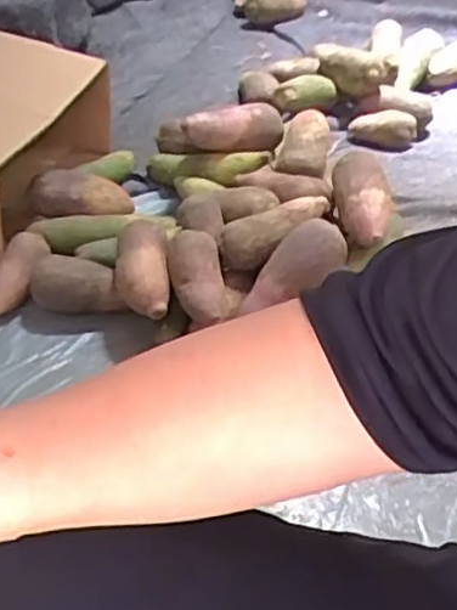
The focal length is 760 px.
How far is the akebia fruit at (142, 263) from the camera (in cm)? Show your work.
Edges: (142, 219), (142, 315)
Real span ≈ 12.4 cm
Span in the image = 315 - 219 = 96 px
Distance from the camera = focal length × real span / span in the image = 760 × 12.4 / 96 = 98.2 cm
